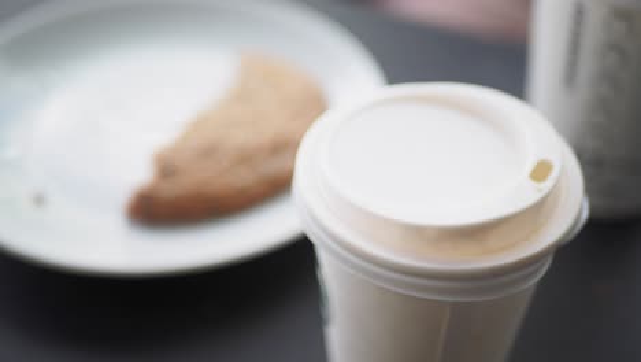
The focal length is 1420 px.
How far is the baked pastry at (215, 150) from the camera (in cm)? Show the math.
Opposite edges: (288, 64), (144, 223)
Actual size ≈ 10.7 cm
Apparent size = √((288 − 144)² + (223 − 64)²) = 215 px
Depth = focal length × actual size / apparent size = 1420 × 10.7 / 215 = 70.7 cm
